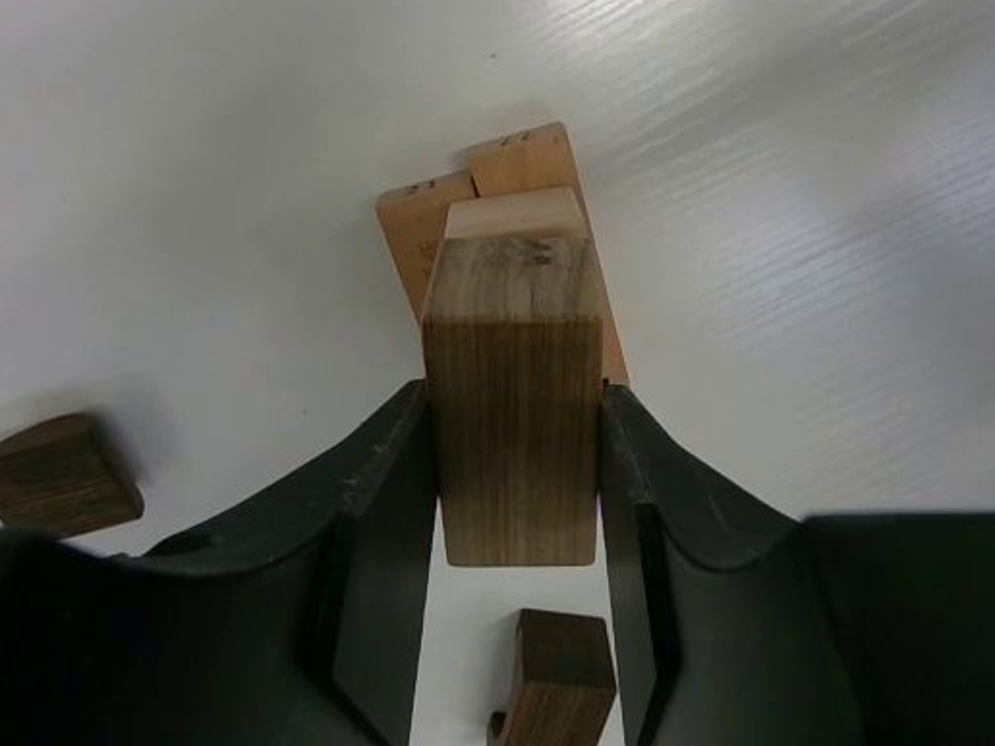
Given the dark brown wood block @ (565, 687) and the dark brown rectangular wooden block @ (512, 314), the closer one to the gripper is the dark brown rectangular wooden block.
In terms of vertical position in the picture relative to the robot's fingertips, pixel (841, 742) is further down.
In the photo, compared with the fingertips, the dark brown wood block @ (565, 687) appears lower.
